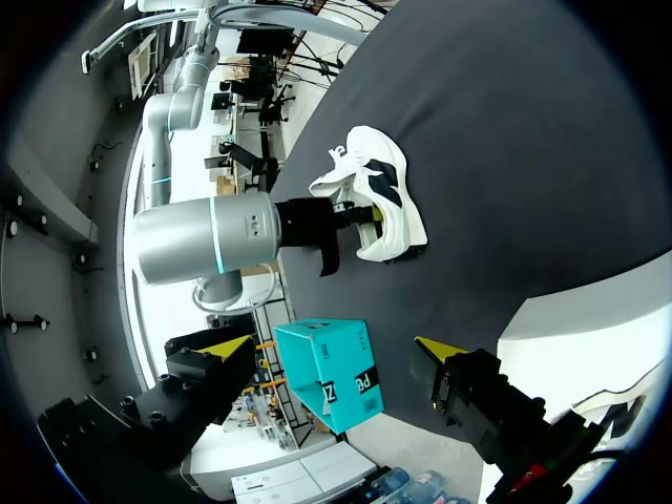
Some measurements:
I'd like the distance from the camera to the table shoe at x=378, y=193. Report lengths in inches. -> 13.5 inches
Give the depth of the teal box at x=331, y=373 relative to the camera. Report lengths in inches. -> 18.6 inches
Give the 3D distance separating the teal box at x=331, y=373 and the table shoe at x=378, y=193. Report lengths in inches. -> 16.0 inches
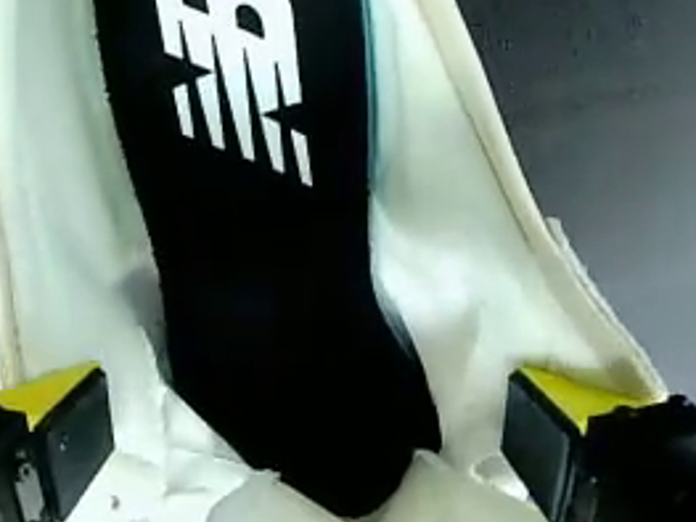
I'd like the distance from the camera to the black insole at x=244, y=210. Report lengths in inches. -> 5.2 inches
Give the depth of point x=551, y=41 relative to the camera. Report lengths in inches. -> 6.2 inches
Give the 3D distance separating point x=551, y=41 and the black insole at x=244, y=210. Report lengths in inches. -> 4.3 inches
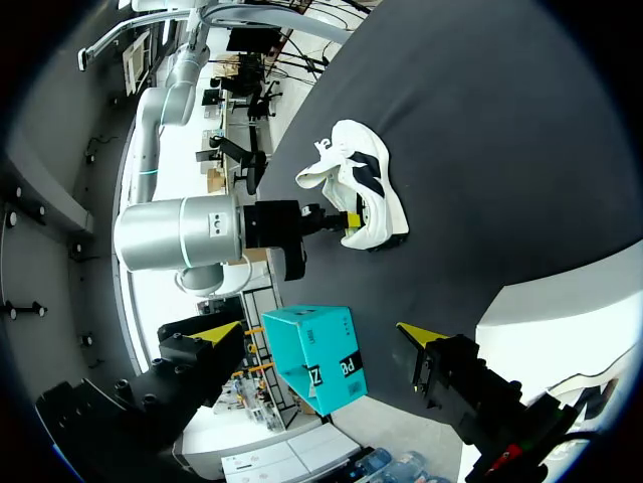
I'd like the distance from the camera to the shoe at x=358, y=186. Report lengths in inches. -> 13.5 inches
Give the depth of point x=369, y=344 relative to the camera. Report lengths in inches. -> 19.6 inches
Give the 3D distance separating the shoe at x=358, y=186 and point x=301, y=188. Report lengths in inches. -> 15.5 inches
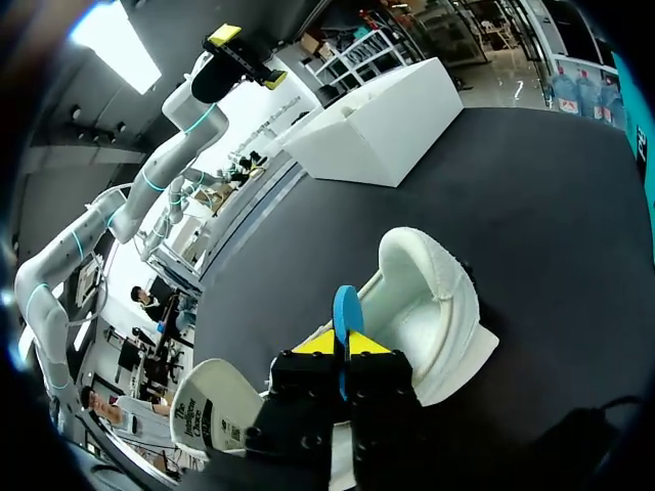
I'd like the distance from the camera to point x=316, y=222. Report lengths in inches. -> 17.4 inches
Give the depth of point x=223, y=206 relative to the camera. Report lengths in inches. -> 144.0 inches
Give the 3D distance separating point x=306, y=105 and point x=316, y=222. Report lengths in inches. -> 176.8 inches
